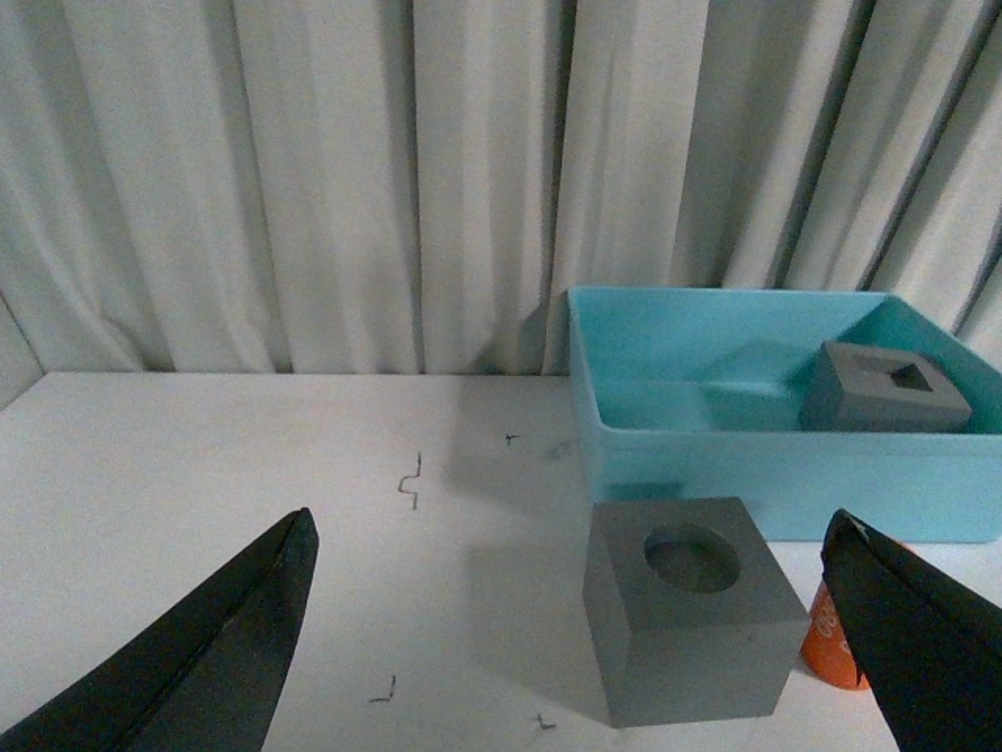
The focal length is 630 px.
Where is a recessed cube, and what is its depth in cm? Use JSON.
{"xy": [689, 629], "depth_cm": 28.9}
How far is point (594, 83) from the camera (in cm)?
48.4
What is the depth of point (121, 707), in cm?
6.1
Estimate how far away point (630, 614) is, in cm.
29.6
